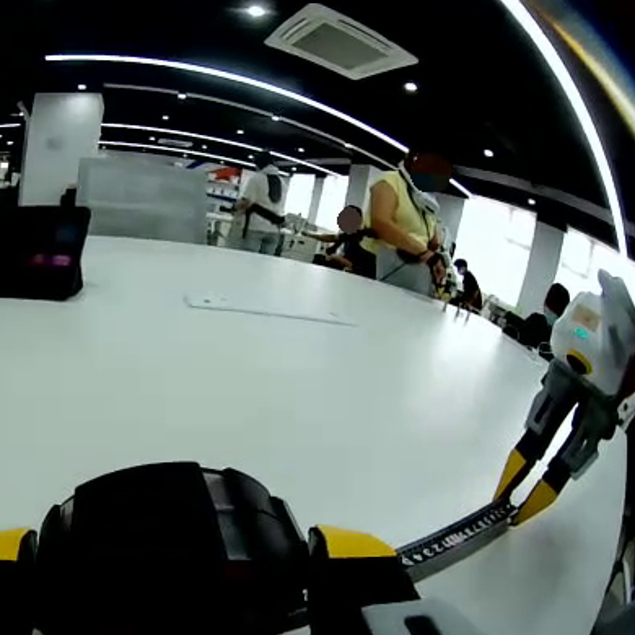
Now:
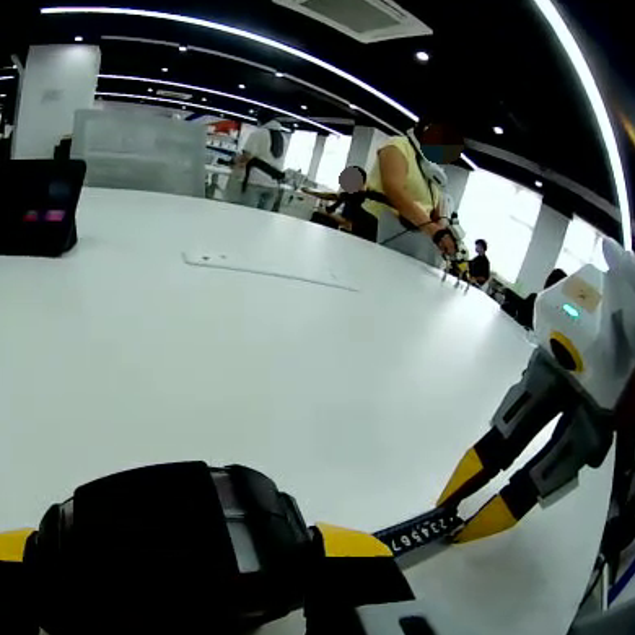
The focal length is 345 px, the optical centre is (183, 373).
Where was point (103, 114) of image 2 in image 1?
[106, 163]
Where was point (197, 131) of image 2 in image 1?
[199, 179]
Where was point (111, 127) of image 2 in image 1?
[114, 177]
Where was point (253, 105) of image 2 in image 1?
[251, 150]
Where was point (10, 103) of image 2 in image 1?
[17, 151]
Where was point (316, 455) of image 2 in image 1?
[320, 480]
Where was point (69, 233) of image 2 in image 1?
[75, 278]
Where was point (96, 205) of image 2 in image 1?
[101, 252]
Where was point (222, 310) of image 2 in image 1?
[224, 348]
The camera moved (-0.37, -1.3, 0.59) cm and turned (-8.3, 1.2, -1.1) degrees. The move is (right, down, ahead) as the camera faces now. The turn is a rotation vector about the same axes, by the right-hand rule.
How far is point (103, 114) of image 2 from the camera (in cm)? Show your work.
Match in image 1: (106, 163)
Lens distortion: too large to triangulate
Estimated depth ~ 86.6 cm
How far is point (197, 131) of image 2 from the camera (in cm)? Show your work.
Match in image 1: (199, 179)
Lens distortion: too large to triangulate
Estimated depth ~ 99.1 cm
